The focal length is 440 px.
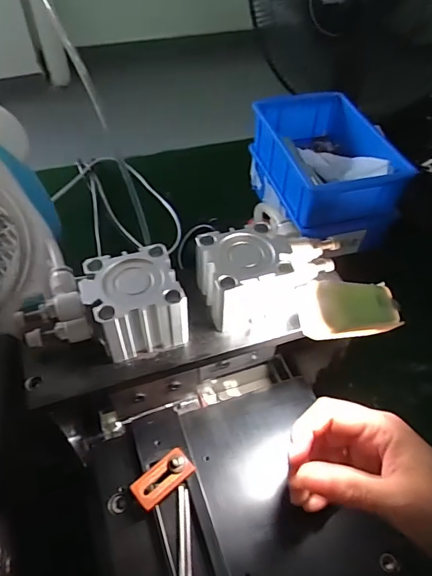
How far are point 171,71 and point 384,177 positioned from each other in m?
2.116

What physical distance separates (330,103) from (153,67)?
6.619ft

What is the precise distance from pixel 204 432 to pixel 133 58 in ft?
8.392

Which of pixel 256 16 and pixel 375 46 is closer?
pixel 375 46

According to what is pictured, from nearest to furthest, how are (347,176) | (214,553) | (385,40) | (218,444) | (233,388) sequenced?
(214,553), (218,444), (233,388), (347,176), (385,40)

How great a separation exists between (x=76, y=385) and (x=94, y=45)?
2765 mm

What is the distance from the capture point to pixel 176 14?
2.170m

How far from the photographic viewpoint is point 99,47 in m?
2.561

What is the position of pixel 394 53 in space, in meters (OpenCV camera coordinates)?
(0.364, -0.478, 0.903)

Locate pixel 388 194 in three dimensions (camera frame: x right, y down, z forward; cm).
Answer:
(21.3, -11.6, 54.3)

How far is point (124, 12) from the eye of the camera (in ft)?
7.514

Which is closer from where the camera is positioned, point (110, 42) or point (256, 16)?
point (256, 16)

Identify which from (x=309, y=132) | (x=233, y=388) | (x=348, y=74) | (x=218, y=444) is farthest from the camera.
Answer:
(x=348, y=74)

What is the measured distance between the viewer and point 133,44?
2.372 m

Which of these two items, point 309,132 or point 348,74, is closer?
point 309,132

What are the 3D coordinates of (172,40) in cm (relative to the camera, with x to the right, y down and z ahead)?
(-22.0, -125.8, 227.1)

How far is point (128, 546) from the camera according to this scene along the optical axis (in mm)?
274

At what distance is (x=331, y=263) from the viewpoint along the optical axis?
27.9 centimetres

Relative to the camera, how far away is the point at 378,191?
1.730 feet

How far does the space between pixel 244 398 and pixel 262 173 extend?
0.385 meters

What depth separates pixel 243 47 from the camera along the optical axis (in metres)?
1.963

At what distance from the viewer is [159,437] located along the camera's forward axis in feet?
1.025

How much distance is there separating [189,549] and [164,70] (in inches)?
97.37
